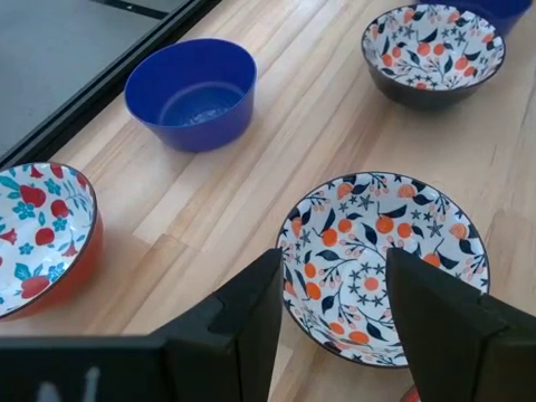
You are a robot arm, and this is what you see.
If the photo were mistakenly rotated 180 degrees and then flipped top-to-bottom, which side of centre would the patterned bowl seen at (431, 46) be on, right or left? Left
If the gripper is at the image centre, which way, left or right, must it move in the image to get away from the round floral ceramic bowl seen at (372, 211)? Left
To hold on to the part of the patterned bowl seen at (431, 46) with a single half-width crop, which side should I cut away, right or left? Left
